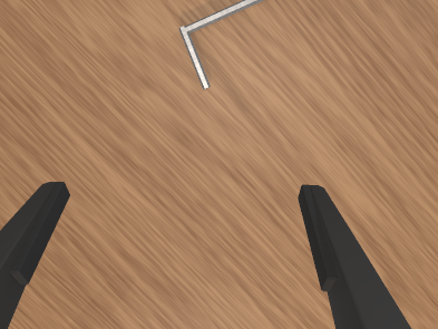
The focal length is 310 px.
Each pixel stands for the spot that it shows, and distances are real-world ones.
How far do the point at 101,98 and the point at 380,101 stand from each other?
122mm

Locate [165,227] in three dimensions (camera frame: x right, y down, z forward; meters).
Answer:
(-0.026, 0.030, 0.148)

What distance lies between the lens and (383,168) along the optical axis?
0.139m

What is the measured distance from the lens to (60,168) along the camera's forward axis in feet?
0.468

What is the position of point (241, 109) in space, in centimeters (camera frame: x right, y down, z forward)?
(1.0, -2.4, 13.5)

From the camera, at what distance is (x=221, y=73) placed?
13.1 cm

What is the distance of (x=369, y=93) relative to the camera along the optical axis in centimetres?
13.2

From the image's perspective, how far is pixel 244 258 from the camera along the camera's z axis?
5.94 inches

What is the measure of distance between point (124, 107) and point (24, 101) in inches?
1.85

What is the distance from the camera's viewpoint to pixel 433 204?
143 millimetres

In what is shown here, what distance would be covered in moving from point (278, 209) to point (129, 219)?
7.1cm

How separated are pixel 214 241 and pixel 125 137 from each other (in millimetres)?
65

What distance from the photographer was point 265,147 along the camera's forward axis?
0.454 ft

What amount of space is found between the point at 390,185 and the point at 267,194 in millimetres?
55

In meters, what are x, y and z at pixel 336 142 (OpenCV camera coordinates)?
(0.052, -0.010, 0.137)

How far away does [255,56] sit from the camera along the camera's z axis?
5.09 inches

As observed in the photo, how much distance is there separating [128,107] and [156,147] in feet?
0.072

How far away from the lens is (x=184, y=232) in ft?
0.487
